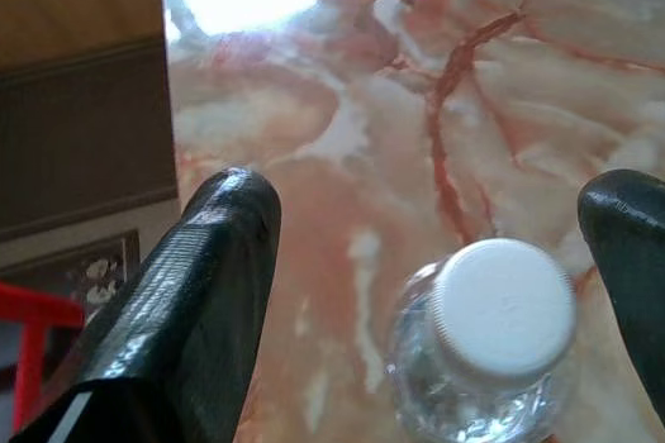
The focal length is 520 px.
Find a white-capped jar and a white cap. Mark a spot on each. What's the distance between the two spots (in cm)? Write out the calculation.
White-capped jar: pixel (483, 332), depth ≈ 9.7 cm
White cap: pixel (502, 298), depth ≈ 10.0 cm
Offset in the image plane ≈ 0.7 cm
Depth offset = 10.0 - 9.7 = 0.3 cm
Distance = √(offset in the image plane² + depth offset²) = √(0.7² + 0.3²) = 0.8 cm
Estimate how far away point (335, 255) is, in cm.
24.5
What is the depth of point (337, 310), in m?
0.231
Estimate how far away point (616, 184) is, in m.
0.095
